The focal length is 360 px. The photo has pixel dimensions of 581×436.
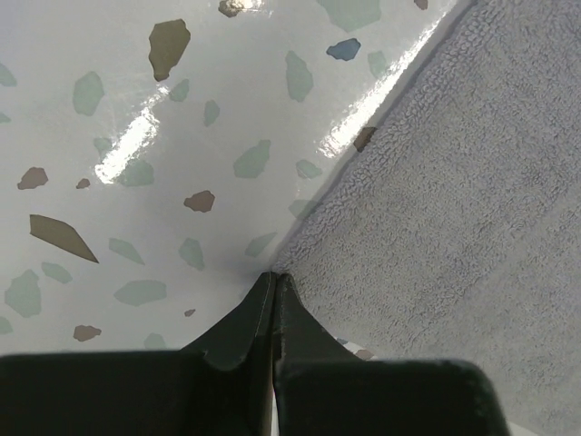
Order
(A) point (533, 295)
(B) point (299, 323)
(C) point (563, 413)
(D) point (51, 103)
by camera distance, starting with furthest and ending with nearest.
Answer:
(C) point (563, 413) > (A) point (533, 295) > (D) point (51, 103) > (B) point (299, 323)

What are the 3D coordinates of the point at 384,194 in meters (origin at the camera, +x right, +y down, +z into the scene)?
(0.035, -0.010, 0.141)

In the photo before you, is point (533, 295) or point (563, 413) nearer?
point (533, 295)

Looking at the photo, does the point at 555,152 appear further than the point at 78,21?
Yes

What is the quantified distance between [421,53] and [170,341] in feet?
0.505

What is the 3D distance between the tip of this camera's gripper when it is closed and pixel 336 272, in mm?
26

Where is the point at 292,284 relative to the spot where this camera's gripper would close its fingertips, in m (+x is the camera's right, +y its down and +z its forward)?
(0.007, -0.001, -0.017)

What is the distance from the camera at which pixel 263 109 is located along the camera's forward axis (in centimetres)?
12.2

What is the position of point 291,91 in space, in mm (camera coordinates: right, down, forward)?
(-2, -44, 120)

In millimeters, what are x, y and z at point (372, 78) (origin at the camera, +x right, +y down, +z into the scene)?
(27, -49, 123)

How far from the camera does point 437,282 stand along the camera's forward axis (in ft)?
0.538

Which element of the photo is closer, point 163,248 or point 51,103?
point 51,103

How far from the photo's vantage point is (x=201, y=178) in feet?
0.422

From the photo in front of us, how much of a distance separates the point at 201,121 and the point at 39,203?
6.5cm

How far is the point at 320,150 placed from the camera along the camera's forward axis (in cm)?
13.1

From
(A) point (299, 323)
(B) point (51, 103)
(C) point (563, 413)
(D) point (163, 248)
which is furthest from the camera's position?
(C) point (563, 413)

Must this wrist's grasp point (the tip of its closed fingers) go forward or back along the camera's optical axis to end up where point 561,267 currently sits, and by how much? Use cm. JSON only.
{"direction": "forward", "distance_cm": 2.2}

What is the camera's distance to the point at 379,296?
163 millimetres

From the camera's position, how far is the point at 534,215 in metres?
0.155

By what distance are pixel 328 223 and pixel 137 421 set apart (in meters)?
0.118

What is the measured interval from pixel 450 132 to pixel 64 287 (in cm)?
16.2

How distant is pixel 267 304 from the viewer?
0.105 metres

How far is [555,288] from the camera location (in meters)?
0.175

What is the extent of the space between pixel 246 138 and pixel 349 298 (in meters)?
0.085

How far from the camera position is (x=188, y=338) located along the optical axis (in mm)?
159

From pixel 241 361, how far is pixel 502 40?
134 millimetres

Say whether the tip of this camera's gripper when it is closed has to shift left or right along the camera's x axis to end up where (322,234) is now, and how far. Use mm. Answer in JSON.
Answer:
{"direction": "right", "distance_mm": 19}
